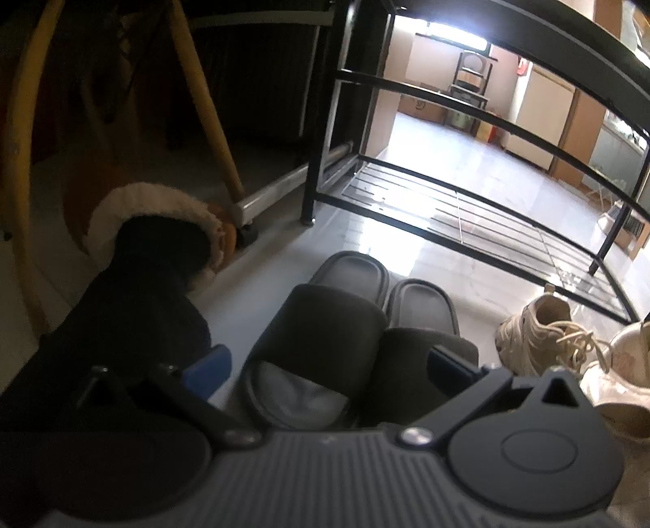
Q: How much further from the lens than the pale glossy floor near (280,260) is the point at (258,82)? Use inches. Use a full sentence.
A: With the pale glossy floor near (280,260) set to zero depth, the point at (258,82) sits at 4.0 inches.
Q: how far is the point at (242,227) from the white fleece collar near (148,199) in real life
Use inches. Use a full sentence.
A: The segment joining the white fleece collar near (148,199) and the point at (242,227) has a length of 5.5 inches.
